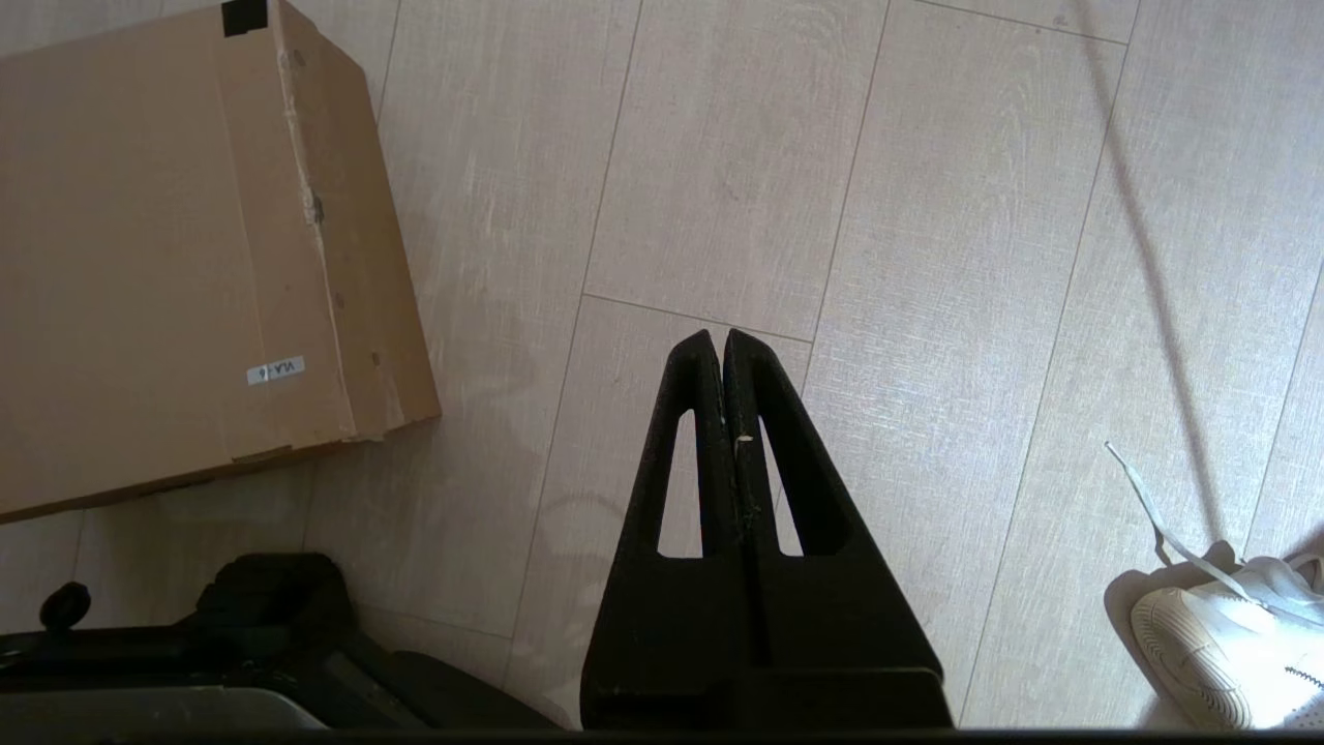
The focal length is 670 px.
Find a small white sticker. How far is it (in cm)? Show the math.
Pixel: (282, 368)
Endpoints: (247, 378), (303, 363)
Size in the image = sqrt((303 - 247)**2 + (378 - 363)**2) = 58 px
True size ~ 4.3 cm
Distance from the camera = focal length * true size / size in the image = 670 * 4.3 / 58 = 49.7 cm
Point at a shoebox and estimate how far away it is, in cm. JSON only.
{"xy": [213, 353], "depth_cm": 47.5}
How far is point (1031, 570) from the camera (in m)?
0.580
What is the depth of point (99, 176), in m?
0.485
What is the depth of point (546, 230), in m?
0.604
